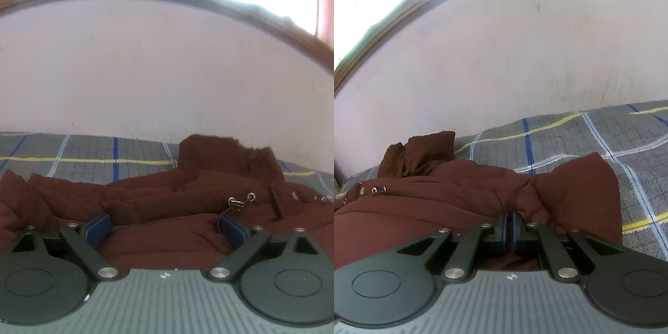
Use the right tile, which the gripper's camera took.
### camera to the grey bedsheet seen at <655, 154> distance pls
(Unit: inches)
6.6 inches

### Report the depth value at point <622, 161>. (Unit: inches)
7.4 inches

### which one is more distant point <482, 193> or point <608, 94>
point <608, 94>

